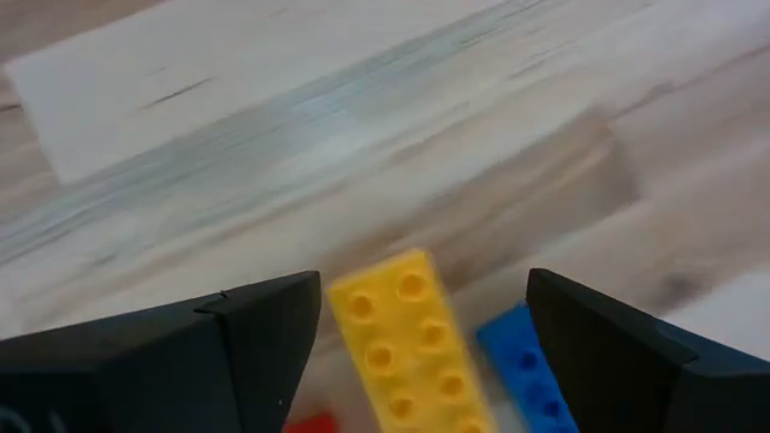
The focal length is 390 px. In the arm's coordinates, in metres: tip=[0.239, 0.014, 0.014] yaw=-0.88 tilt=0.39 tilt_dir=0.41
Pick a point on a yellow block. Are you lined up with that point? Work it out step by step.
Yellow block: pixel (407, 349)
Spot straight below the gripper: (417, 282)
Error right in the picture ≈ -0.004 m
Error up in the picture ≈ -0.020 m
Picture right, in the arm's axes = (cos(yaw), sin(yaw)) = (cos(-0.88), sin(-0.88)) = (0.637, -0.771)
Picture up, in the arm's axes = (-sin(yaw), cos(yaw)) = (0.771, 0.637)
Move = error right × picture right + error up × picture up = -0.004 × (0.637, -0.771) + (-0.020) × (0.771, 0.637) = (-0.018, -0.010) m
Goal = tip + move = (0.239, 0.014) + (-0.018, -0.010) = (0.221, 0.004) m
Length of the move = √((-0.018)² + (-0.010)²) = 0.021 m
Lined up (within 0.02 m)? 0.021 ≥ 0.02, so no
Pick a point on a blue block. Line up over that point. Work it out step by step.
Blue block: pixel (519, 368)
Spot straight below the gripper: (417, 282)
Error right in the picture ≈ 0.039 m
Error up in the picture ≈ -0.033 m
Picture right, in the arm's axes = (cos(yaw), sin(yaw)) = (cos(-0.88), sin(-0.88)) = (0.637, -0.771)
Picture up, in the arm's axes = (-sin(yaw), cos(yaw)) = (0.771, 0.637)
Move = error right × picture right + error up × picture up = 0.039 × (0.637, -0.771) + (-0.033) × (0.771, 0.637) = (-0.001, -0.051) m
Goal = tip + move = (0.239, 0.014) + (-0.001, -0.051) = (0.238, -0.037) m
Length of the move = √((-0.001)² + (-0.051)²) = 0.051 m
Lined up before the move (within 0.02 m)? 0.051 ≥ 0.02, so no
